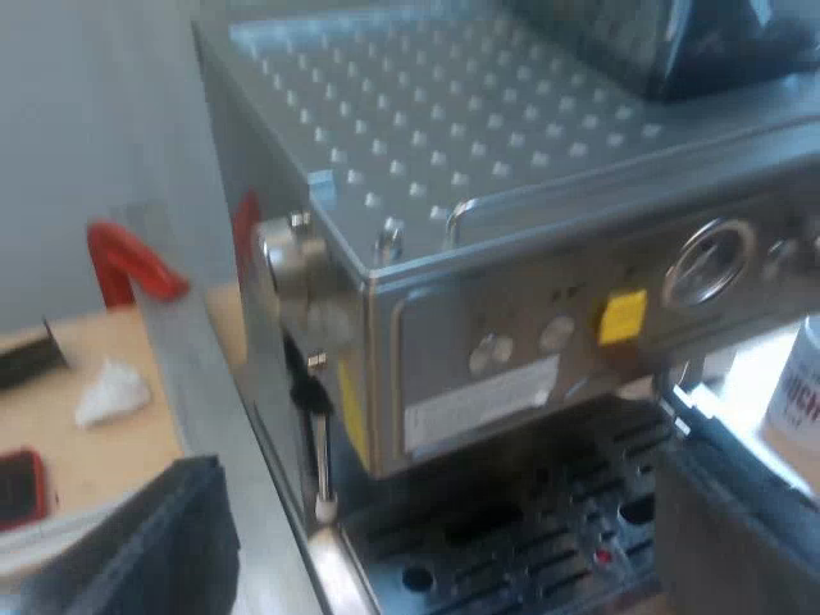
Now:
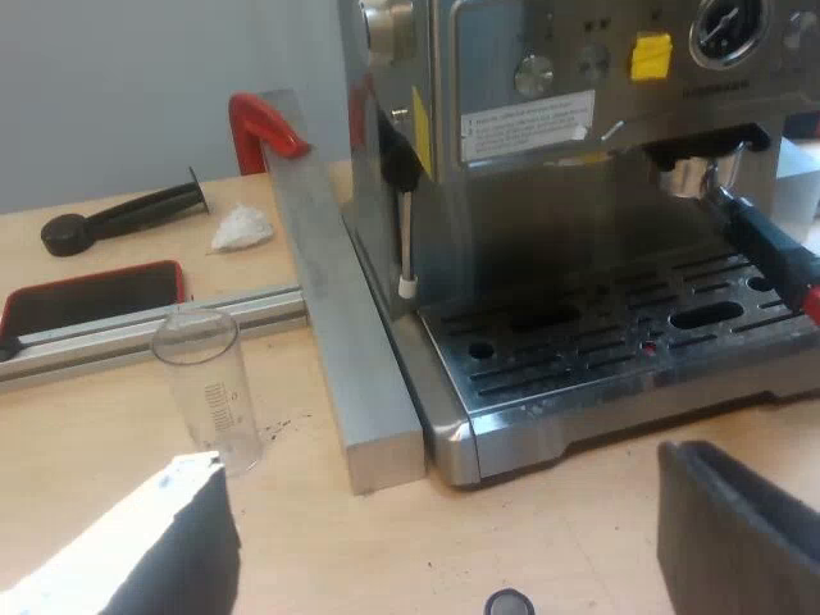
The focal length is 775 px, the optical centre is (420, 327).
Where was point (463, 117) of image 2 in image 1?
[407, 410]
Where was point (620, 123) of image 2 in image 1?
[585, 379]
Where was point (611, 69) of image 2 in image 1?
[578, 332]
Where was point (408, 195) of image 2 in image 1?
[322, 418]
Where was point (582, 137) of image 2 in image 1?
[543, 400]
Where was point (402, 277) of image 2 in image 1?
[320, 497]
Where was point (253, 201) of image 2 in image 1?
[122, 351]
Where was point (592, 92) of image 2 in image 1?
[556, 358]
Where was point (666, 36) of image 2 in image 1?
[642, 292]
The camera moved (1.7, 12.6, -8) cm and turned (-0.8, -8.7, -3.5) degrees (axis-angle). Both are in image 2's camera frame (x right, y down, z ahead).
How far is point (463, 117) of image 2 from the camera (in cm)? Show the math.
In image 1: (407, 410)
Lens distortion: small
Without the rotation = (407, 410) rotated by (0.8, 8.7, 3.5) degrees = (520, 402)
Parallax in y = 402 - 117 = 285 px
Pixels from centre = 402 - 327 = 75 px
Depth = (focal length × move down - pixels from centre × move ahead) / parallax = (775 × 12.6 - 75 × (-8)) / 285 = (9765 - (-600)) / 285 = 10365 / 285 = 36.4 cm
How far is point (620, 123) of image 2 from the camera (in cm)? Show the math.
In image 1: (585, 379)
Lens distortion: small
Without the rotation = (585, 379) rotated by (0.8, 8.7, 3.5) degrees = (709, 384)
Parallax in y = 384 - 123 = 261 px
Pixels from centre = 384 - 327 = 57 px
Depth = (focal length × move down - pixels from centre × move ahead) / parallax = (775 × 12.6 - 57 × (-8)) / 261 = (9765 - (-456)) / 261 = 10221 / 261 = 39.2 cm
